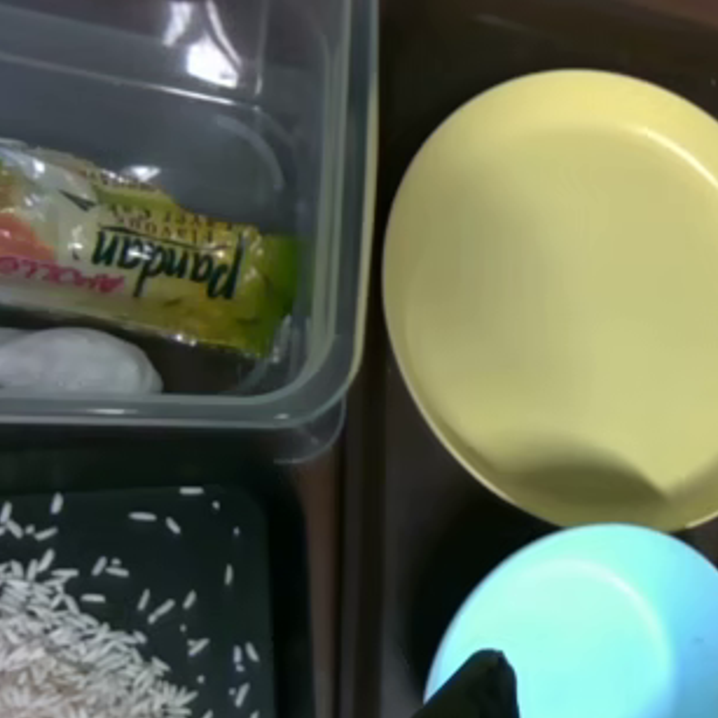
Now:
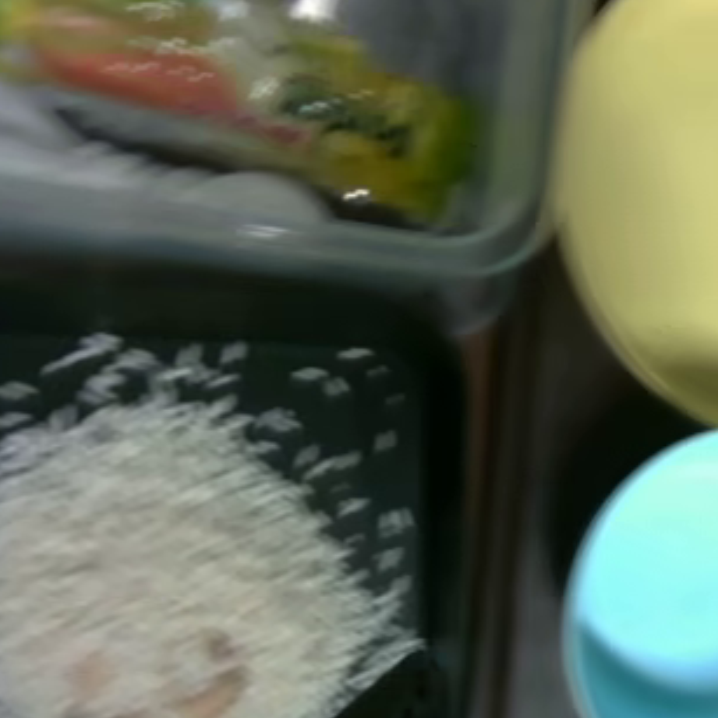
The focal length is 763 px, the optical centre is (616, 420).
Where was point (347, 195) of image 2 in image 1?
[171, 337]
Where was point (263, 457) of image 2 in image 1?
[88, 610]
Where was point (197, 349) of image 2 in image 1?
[8, 508]
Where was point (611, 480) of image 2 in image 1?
[466, 587]
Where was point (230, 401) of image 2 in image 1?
[48, 557]
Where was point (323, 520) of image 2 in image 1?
[160, 667]
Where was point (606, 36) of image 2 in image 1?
[424, 168]
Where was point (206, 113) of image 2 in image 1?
[14, 269]
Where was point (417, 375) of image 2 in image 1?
[257, 506]
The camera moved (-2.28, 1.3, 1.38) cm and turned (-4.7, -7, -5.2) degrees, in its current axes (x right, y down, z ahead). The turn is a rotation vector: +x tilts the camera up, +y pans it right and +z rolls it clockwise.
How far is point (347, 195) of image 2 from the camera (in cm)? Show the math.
Same point in image 1: (171, 337)
Lens distortion: small
With the camera's turn undone = (171, 337) rotated by (4.7, 7, 5.2) degrees = (294, 246)
Shift in x = 294 - 347 = -53 px
Pixels from centre = 294 - 616 = -322 px
Depth = (focal length * move right - pixels from centre * move ahead) / shift = (763 * (-2.28) - (-322) * 1.38) / (-53) = (-1739.64 - (-444.36)) / (-53) = -1295.28 / (-53) = 24.4 cm
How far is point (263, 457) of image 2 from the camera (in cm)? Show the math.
Same point in image 1: (88, 610)
Lens distortion: small
With the camera's turn undone = (88, 610) rotated by (4.7, 7, 5.2) degrees = (211, 493)
Shift in x = 211 - 263 = -52 px
Pixels from centre = 211 - 616 = -405 px
Depth = (focal length * move right - pixels from centre * move ahead) / shift = (763 * (-2.28) - (-405) * 1.38) / (-52) = (-1739.64 - (-558.9)) / (-52) = -1180.74 / (-52) = 22.7 cm
